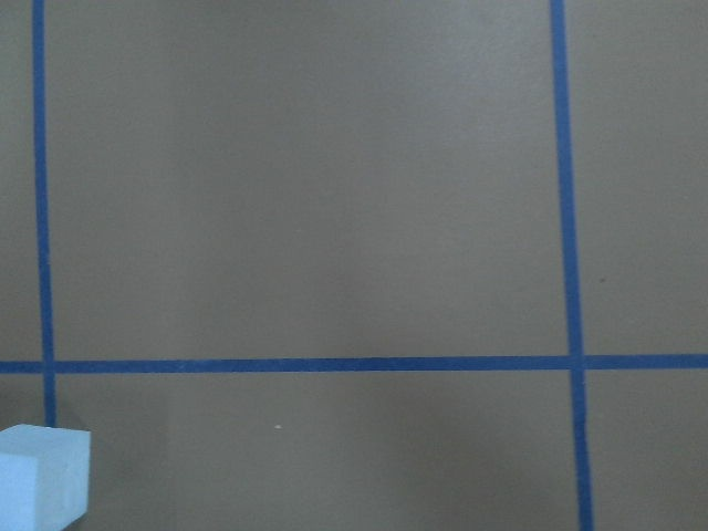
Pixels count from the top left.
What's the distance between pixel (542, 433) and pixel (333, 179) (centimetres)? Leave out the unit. 23.4
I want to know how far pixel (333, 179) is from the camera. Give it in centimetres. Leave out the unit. 37.7
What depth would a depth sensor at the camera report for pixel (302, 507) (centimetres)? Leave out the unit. 37.3
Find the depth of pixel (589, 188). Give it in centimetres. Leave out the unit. 35.8
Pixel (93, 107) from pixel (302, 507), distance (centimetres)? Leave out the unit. 34.4
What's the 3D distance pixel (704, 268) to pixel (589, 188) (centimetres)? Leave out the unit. 9.4
